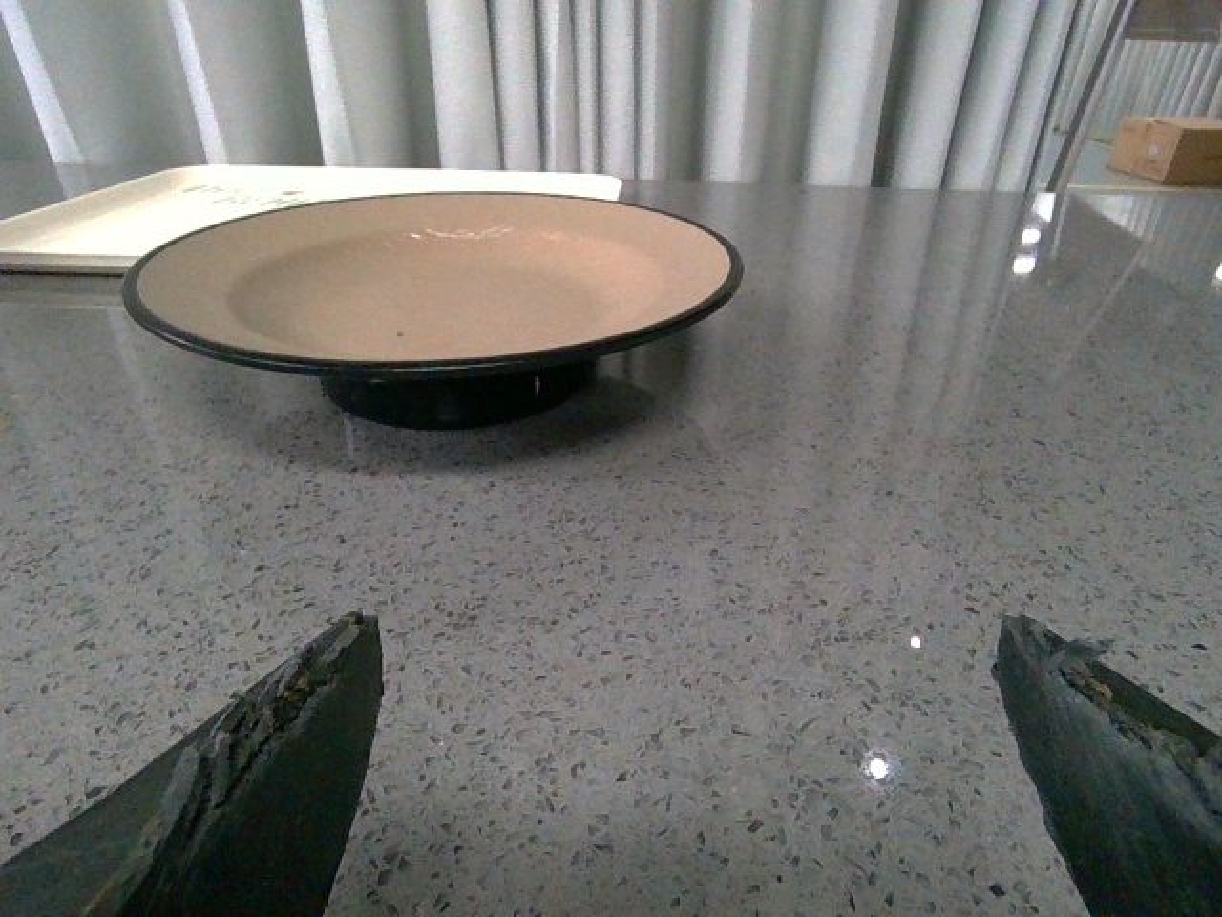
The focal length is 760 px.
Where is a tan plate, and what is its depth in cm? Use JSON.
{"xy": [413, 285], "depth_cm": 34.1}
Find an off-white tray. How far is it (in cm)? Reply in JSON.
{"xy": [90, 234], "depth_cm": 48.8}
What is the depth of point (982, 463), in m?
0.256
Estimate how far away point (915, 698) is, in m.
0.166
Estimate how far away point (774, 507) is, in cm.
23.1
